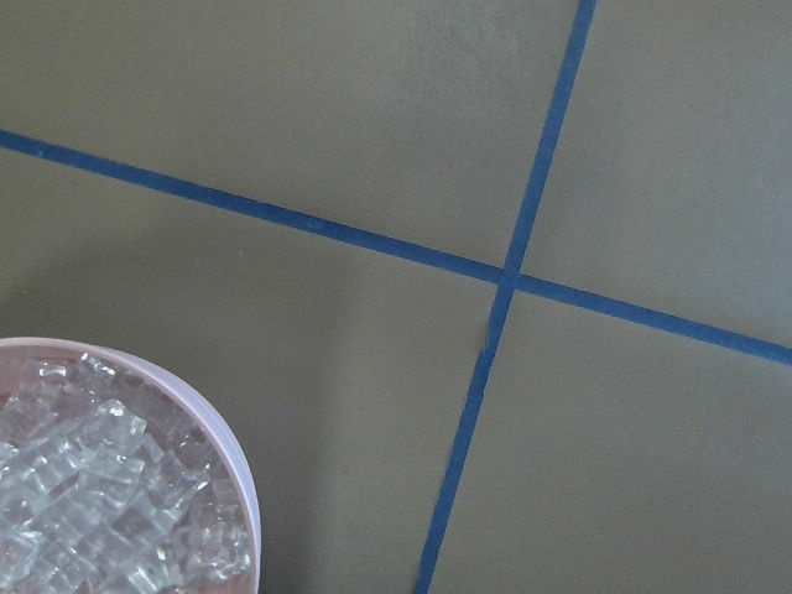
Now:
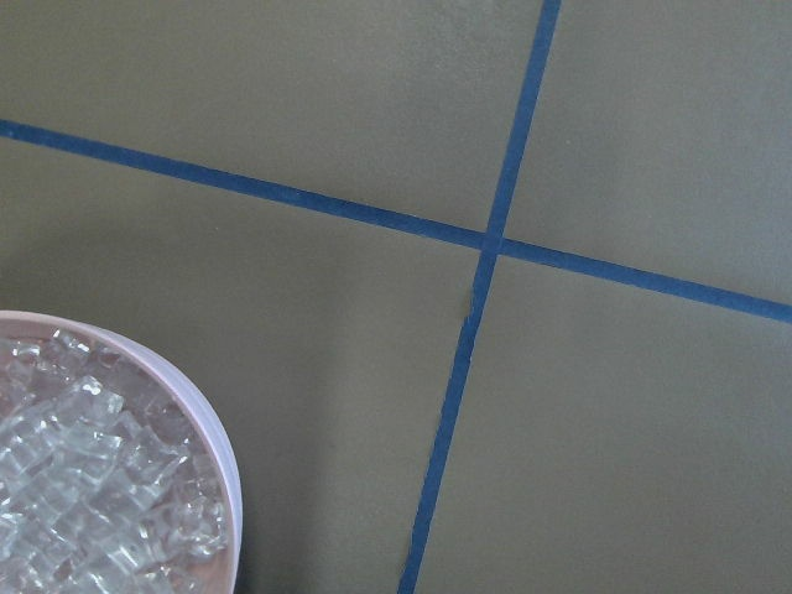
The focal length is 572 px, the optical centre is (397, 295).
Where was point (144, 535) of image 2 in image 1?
[161, 557]
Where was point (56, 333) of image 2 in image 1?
[83, 356]
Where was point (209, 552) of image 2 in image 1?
[225, 576]
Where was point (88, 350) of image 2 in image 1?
[113, 373]
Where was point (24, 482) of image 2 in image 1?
[47, 502]
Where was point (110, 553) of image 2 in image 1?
[129, 575]
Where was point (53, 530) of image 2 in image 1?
[74, 550]
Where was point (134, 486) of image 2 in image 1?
[154, 509]
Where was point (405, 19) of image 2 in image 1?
[432, 57]
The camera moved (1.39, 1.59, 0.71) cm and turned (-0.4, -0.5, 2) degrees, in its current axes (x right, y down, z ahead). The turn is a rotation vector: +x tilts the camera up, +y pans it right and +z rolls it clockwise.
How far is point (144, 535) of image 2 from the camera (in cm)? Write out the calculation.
Same point in image 1: (161, 557)
Lens distortion: small
Corrected for the turn = (161, 557) rotated by (0.4, 0.5, -2) degrees = (177, 559)
Disparity in x = 177 - 144 = 33 px
Pixels from centre = 177 - 397 = -220 px
Depth = (focal length × move right - pixels from centre × move ahead) / disparity = (572 × 1.39 - (-220) × 0.71) / 33 = (795.08 - (-156.2)) / 33 = 951.28 / 33 = 28.8 cm
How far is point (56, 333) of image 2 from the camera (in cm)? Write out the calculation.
Same point in image 1: (83, 356)
Lens distortion: small
Corrected for the turn = (83, 356) rotated by (0.4, 0.5, -2) degrees = (92, 362)
Disparity in x = 92 - 56 = 36 px
Pixels from centre = 92 - 397 = -305 px
Depth = (focal length × move right - pixels from centre × move ahead) / disparity = (572 × 1.39 - (-305) × 0.71) / 36 = (795.08 - (-216.55)) / 36 = 1011.63 / 36 = 28.1 cm
